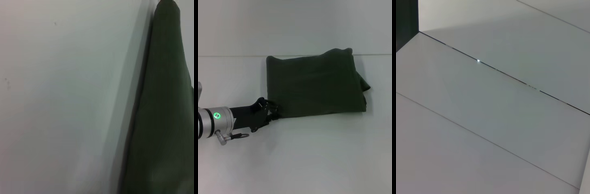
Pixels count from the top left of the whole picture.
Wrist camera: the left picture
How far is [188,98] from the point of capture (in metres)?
0.210

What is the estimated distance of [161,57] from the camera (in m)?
0.225

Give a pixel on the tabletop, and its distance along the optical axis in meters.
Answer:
(45,101), 0.126 meters

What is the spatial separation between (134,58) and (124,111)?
53mm

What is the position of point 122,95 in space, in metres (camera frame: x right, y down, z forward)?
(0.021, -0.002, 0.203)

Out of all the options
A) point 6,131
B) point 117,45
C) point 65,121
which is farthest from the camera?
point 117,45

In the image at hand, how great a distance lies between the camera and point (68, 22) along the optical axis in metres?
0.145

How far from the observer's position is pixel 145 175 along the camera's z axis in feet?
0.601

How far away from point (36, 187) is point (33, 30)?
76 mm

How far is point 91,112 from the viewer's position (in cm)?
16.3

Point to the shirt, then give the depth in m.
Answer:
[174, 121], 0.195 m

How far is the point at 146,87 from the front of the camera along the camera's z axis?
0.221 meters

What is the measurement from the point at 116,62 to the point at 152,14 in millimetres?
111

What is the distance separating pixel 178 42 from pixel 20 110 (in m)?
0.172

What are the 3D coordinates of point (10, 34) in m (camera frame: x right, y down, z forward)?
(-0.038, -0.028, 0.110)

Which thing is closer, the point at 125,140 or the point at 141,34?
the point at 125,140

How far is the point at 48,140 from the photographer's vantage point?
0.127m

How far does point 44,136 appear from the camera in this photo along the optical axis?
125 mm

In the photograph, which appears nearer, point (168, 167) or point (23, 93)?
point (23, 93)
